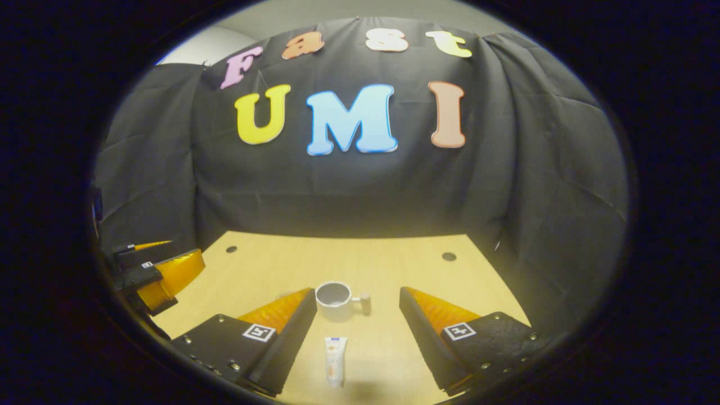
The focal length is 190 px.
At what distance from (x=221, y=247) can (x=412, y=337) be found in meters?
0.770

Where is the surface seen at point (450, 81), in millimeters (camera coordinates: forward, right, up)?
(495, 367, 582)

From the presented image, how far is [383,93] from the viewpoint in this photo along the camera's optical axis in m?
0.546

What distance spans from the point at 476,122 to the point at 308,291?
0.812 metres

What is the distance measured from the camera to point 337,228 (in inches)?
29.20

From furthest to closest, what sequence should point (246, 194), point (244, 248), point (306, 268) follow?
point (246, 194) > point (244, 248) > point (306, 268)

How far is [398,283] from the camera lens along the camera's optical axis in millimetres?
463

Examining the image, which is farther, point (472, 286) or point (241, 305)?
point (472, 286)

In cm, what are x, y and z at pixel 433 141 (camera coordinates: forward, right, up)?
(59.2, 27.1, 27.7)

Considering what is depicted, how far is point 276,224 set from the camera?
0.765 metres

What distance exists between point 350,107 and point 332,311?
715 millimetres

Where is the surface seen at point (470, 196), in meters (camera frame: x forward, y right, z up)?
(0.646, 0.454, 0.049)

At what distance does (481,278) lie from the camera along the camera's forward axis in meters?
0.423

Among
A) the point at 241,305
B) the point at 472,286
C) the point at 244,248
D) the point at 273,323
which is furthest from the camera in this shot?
the point at 244,248

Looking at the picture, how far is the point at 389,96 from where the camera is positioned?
550mm

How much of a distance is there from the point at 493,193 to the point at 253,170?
3.453ft

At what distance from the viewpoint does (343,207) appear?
707mm

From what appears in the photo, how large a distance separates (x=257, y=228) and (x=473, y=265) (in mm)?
945

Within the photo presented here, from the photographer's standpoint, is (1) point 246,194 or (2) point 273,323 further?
(1) point 246,194

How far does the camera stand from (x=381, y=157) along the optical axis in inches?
24.70

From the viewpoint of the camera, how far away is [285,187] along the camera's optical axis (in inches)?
27.66

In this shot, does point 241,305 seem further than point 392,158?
No

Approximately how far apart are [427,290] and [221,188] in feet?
3.343
